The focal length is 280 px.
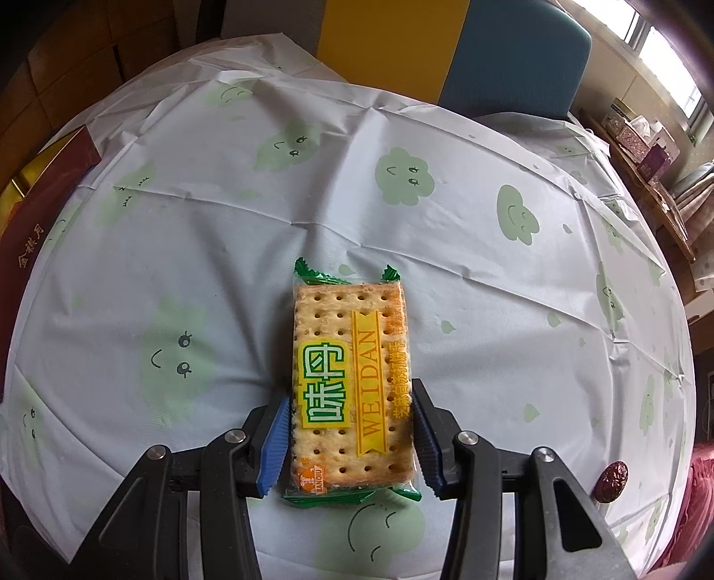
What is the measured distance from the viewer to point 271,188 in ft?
0.519

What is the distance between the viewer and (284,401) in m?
0.100

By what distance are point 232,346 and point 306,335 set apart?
39 millimetres

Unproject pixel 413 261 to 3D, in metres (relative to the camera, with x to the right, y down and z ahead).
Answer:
(0.036, -0.028, 0.151)

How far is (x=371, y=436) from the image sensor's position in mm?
97

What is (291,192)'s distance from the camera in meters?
0.158

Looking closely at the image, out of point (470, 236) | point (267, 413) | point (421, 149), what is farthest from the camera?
point (421, 149)

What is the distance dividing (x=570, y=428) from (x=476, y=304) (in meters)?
0.107

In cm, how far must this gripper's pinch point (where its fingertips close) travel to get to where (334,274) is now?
5.7

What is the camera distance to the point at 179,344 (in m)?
0.116

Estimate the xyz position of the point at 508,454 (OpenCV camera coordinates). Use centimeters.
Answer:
(5.1, 4.6, 7.0)

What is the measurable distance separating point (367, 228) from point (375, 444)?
0.115m

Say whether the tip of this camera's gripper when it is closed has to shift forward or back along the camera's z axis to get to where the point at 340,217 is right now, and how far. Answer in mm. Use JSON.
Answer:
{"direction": "forward", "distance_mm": 25}

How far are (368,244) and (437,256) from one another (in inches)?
1.65

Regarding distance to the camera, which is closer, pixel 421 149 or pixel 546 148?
pixel 421 149

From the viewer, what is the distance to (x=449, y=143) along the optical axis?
207 mm

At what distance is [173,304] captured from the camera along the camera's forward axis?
0.123 meters

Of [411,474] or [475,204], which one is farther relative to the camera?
[475,204]

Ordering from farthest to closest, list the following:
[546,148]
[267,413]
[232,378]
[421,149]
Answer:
1. [546,148]
2. [421,149]
3. [232,378]
4. [267,413]

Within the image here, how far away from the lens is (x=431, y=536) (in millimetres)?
93

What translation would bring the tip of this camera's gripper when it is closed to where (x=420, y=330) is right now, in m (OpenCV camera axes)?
(0.034, -0.027, 0.006)

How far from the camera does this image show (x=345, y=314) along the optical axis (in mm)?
114

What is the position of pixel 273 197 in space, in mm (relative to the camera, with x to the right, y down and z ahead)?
(-48, -71, 155)

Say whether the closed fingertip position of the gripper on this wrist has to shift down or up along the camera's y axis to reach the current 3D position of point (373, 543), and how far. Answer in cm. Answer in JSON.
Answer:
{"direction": "down", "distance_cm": 6.7}

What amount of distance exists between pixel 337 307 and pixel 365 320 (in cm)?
1.3

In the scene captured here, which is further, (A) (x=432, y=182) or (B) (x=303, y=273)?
(A) (x=432, y=182)

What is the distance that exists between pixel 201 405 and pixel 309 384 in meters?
0.054
